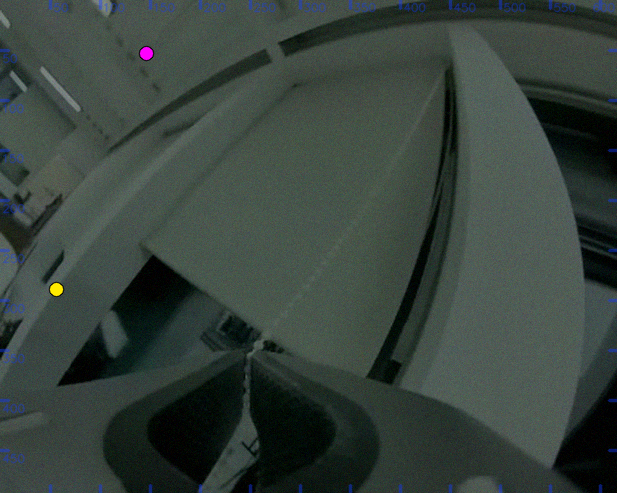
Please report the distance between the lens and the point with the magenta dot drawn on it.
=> 129.8 centimeters.
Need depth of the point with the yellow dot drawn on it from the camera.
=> 36.1 centimeters.
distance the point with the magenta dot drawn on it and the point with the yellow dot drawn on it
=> 229.2 centimeters.
